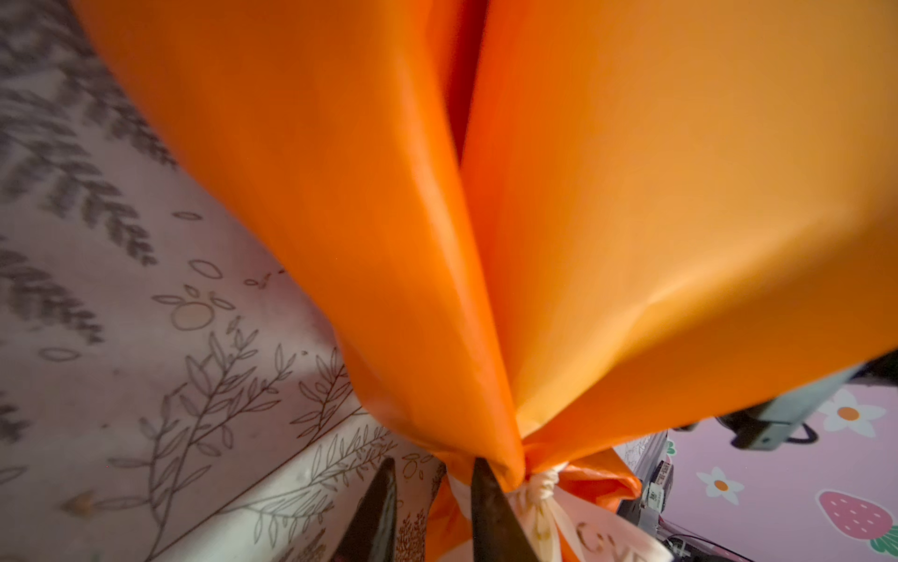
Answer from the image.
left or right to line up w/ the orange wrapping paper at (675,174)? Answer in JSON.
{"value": "right"}
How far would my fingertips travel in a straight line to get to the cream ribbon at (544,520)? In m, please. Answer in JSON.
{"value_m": 0.037}
